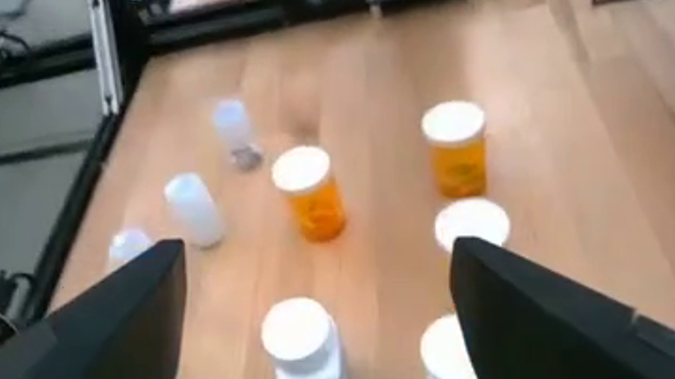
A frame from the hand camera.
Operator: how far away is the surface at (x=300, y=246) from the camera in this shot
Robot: 0.494 m
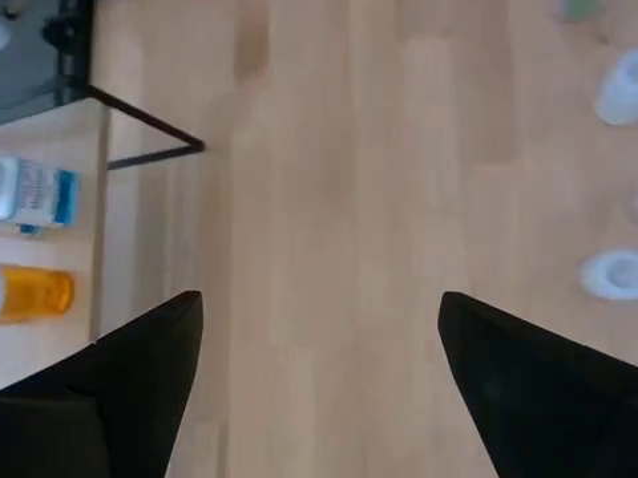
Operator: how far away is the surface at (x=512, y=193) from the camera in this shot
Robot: 0.370 m
